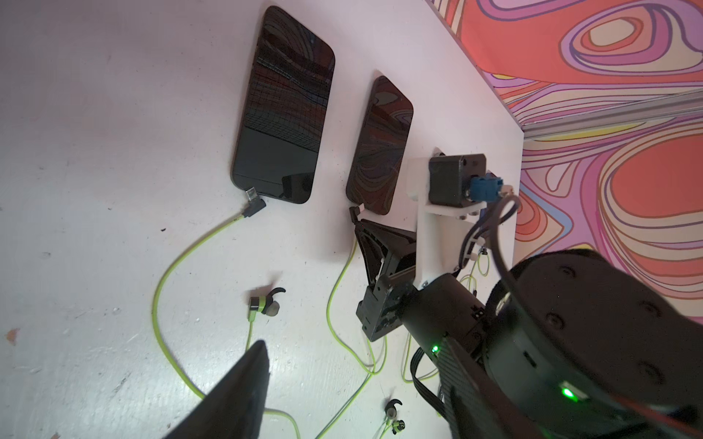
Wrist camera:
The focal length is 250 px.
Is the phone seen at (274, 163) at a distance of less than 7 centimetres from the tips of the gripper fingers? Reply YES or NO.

NO

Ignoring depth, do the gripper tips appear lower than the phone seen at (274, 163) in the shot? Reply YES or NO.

YES

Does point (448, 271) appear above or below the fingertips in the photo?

above

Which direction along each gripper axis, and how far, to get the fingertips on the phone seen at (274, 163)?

6.7 centimetres left; 3.0 centimetres up; 14.5 centimetres forward

